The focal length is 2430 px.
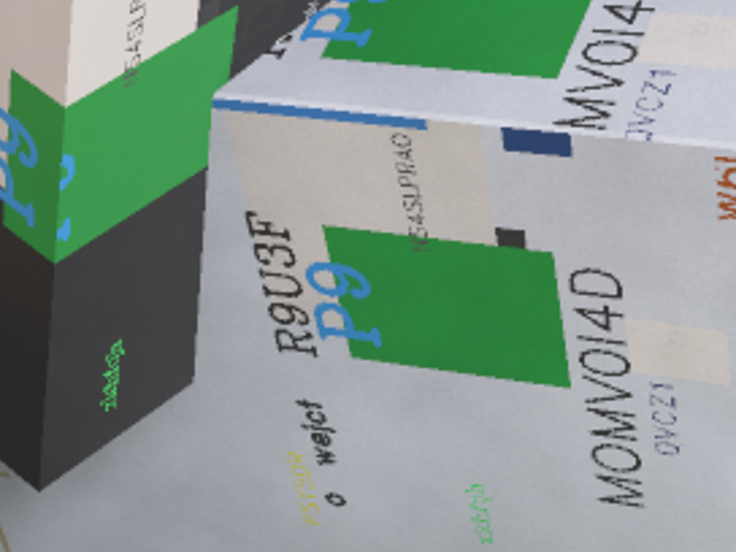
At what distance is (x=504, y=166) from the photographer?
0.405 meters

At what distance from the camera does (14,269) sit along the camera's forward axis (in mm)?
415

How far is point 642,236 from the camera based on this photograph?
0.406 meters

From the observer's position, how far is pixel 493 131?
400 millimetres

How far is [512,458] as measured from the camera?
0.457m

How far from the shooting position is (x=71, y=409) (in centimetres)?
44.0
